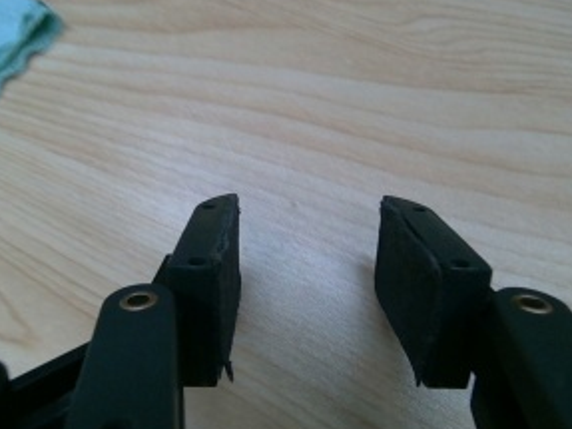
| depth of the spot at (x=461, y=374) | 7.4 centimeters |
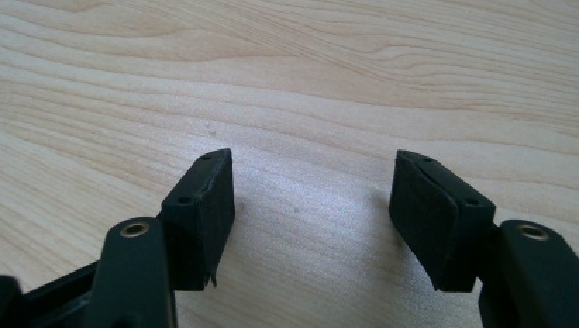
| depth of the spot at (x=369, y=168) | 11.6 centimeters |
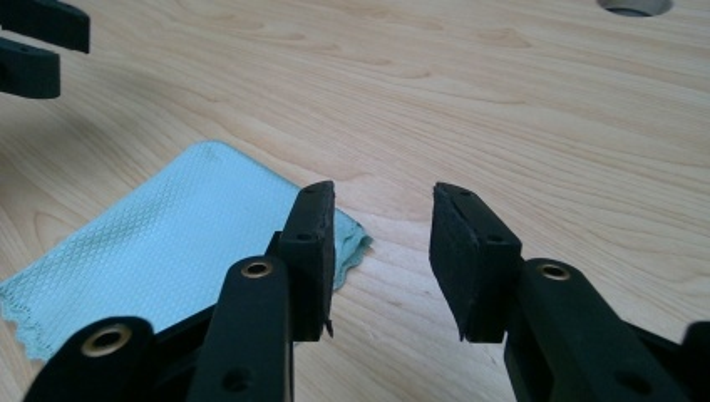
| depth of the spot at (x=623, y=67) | 23.1 centimeters |
